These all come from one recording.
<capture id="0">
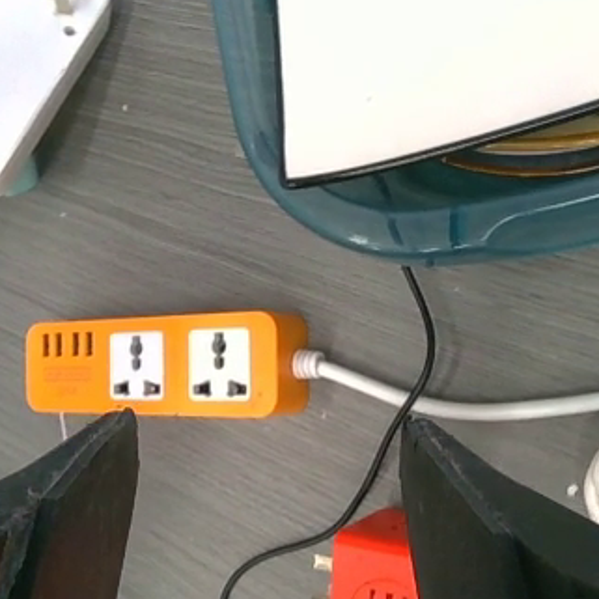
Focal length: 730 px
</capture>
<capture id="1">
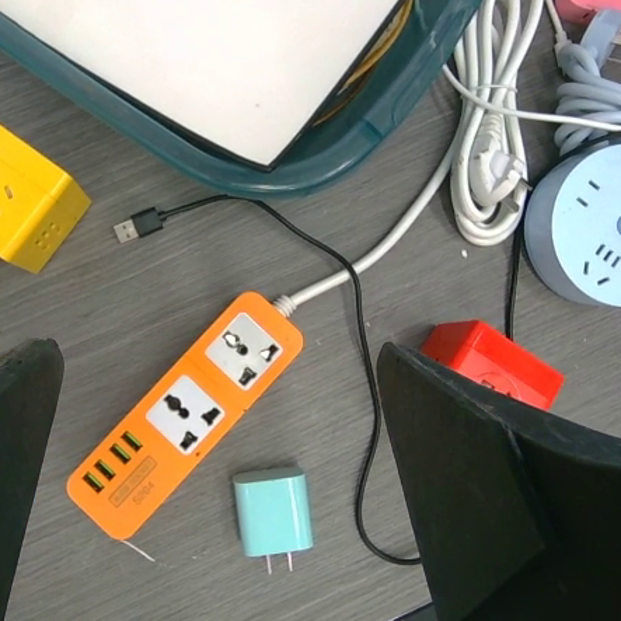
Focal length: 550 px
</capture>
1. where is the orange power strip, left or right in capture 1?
left
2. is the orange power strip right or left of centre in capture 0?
left
